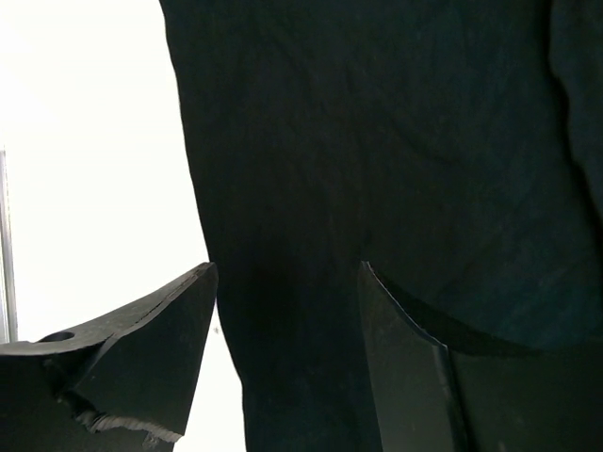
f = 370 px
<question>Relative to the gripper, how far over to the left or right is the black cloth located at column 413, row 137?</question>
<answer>The left-right offset of the black cloth located at column 413, row 137 with respect to the end effector is 2.6in right.</answer>
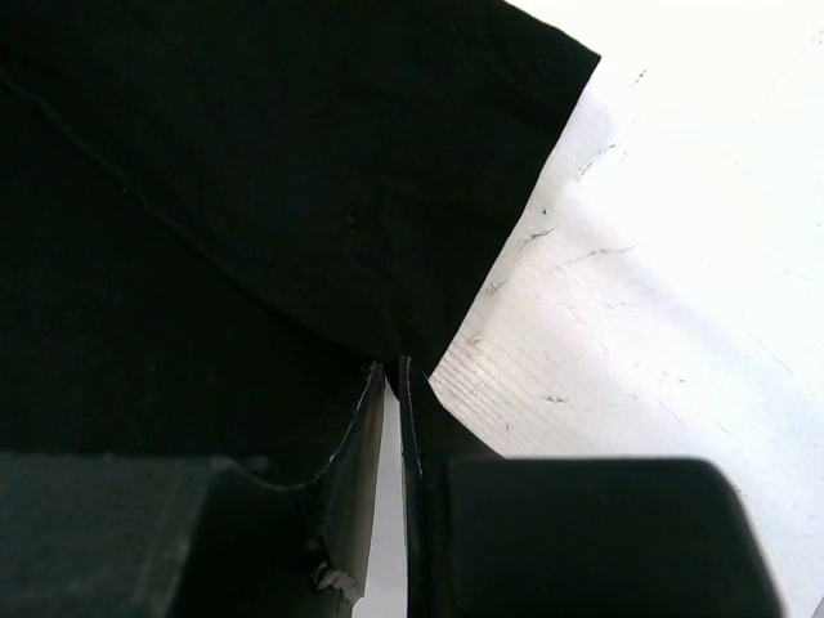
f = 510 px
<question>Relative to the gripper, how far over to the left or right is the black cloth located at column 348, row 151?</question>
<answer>The left-right offset of the black cloth located at column 348, row 151 with respect to the end effector is 0.7in left.</answer>
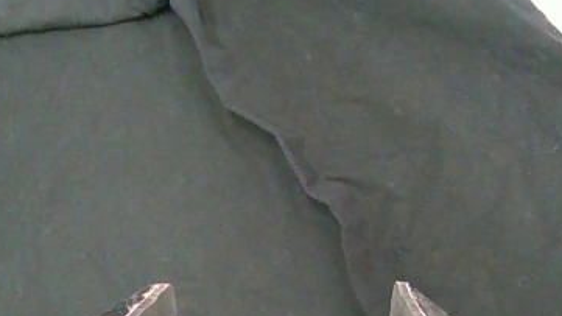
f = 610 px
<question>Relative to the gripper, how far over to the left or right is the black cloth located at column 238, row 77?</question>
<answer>The left-right offset of the black cloth located at column 238, row 77 with respect to the end effector is 1.2in left.</answer>
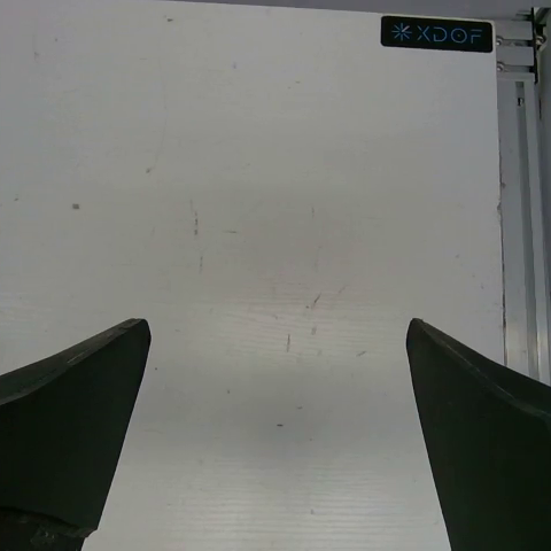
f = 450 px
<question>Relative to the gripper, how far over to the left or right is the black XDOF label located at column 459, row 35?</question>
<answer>The left-right offset of the black XDOF label located at column 459, row 35 with respect to the end effector is 6.6in right.</answer>
